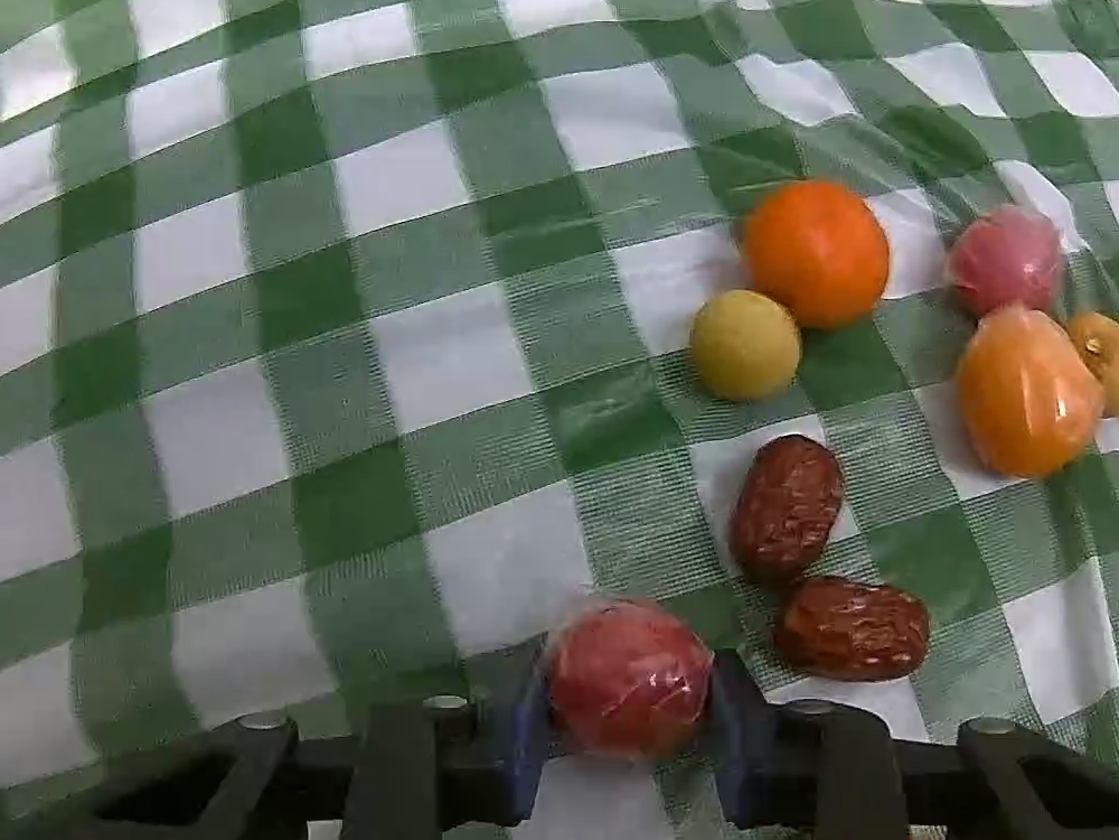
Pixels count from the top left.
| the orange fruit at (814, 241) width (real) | 35 mm |
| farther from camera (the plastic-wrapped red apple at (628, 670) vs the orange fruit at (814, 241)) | the orange fruit |
